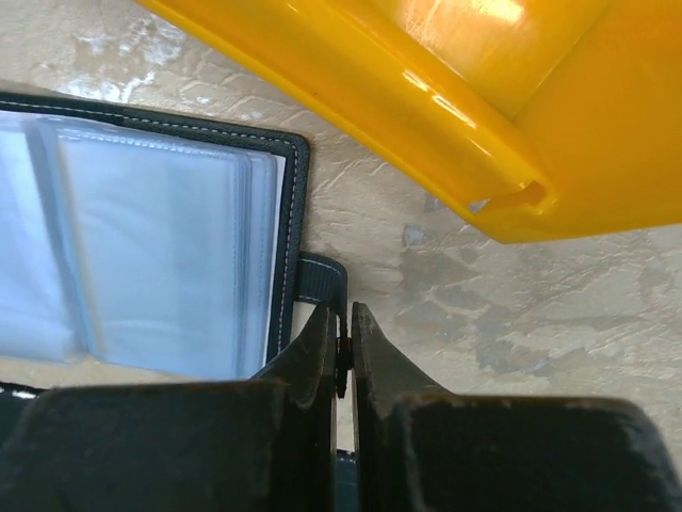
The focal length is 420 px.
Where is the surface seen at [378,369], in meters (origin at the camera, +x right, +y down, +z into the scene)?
(0.006, 0.022, 0.087)

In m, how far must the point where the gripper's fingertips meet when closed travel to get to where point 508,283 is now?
0.061

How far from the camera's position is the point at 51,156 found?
0.127 meters

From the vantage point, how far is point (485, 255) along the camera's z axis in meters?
0.149

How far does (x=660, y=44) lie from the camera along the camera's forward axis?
0.083m

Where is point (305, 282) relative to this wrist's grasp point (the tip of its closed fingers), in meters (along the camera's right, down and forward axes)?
(-0.015, -0.011, 0.004)

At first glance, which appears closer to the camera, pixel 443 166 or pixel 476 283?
pixel 443 166

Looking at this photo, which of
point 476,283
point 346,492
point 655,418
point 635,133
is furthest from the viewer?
point 346,492

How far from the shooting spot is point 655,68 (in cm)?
8.1

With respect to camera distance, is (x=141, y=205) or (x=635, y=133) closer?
(x=635, y=133)

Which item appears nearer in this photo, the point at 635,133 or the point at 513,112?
the point at 635,133

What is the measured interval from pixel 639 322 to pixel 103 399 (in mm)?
186

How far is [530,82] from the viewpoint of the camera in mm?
117

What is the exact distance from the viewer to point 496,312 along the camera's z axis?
162 millimetres

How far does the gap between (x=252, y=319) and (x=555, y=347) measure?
0.399 ft

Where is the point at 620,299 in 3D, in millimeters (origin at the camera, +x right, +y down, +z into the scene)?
(102, 14, 157)

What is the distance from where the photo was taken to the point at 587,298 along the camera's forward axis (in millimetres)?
157

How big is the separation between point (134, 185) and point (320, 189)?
5.8 centimetres

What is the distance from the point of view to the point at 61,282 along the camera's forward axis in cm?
14.9

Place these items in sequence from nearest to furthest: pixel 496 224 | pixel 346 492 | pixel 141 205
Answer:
pixel 496 224 < pixel 141 205 < pixel 346 492

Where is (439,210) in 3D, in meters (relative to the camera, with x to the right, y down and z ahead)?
(0.030, -0.017, 0.141)

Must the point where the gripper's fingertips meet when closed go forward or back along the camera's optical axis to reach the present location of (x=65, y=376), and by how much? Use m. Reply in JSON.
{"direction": "forward", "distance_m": 0.038}

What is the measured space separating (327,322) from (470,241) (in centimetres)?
6.1

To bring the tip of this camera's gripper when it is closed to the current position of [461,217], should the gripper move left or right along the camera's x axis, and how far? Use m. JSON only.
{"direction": "right", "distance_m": 0.030}

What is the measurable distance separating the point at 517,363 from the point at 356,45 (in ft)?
0.477

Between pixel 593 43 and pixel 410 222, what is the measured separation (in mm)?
70

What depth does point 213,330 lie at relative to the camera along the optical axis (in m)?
0.158
